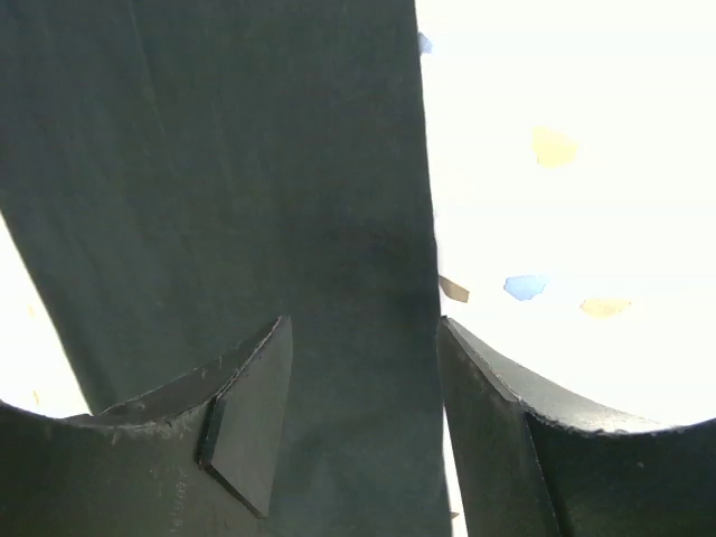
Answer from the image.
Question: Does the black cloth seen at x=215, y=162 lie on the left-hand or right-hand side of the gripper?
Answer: left

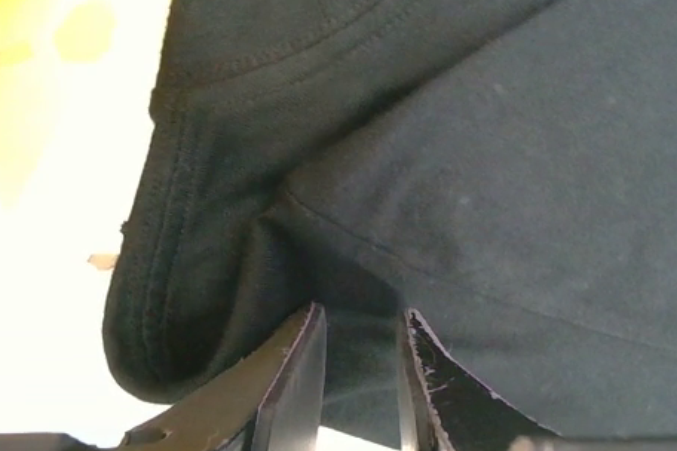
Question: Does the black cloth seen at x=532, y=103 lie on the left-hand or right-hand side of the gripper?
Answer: right

